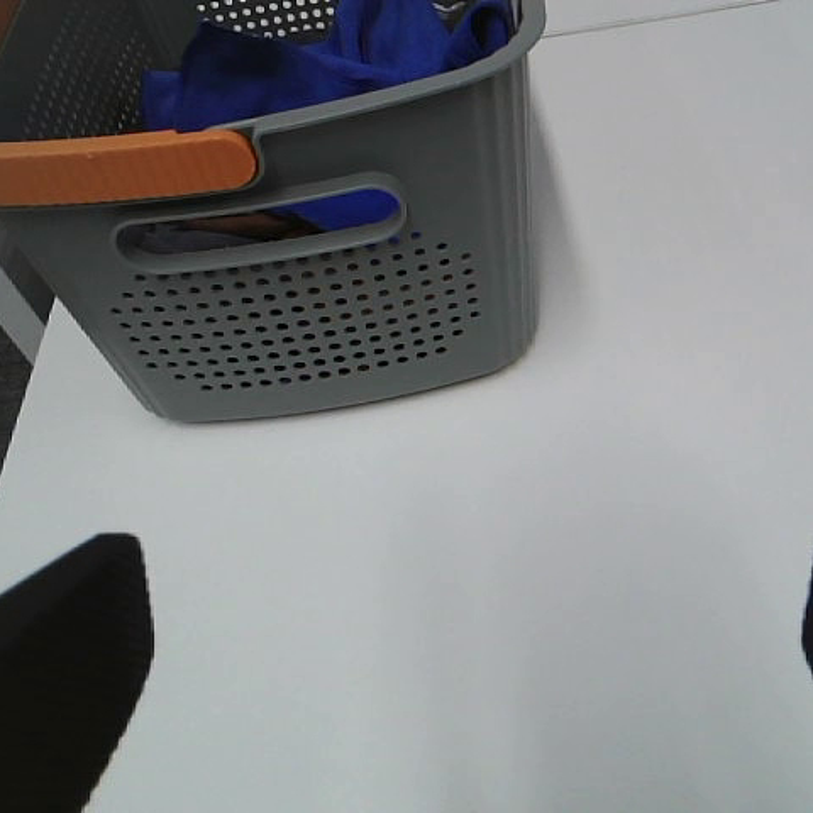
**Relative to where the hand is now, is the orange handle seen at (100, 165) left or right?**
Left

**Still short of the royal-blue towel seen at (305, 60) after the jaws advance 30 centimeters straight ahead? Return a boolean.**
True

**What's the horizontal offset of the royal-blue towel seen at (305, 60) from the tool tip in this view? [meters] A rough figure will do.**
Left by 0.09 meters

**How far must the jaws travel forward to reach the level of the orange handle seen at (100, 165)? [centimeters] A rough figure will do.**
22 centimeters

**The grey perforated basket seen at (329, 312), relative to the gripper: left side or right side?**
Left

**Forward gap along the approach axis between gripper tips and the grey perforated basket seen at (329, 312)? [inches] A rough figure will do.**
11 inches

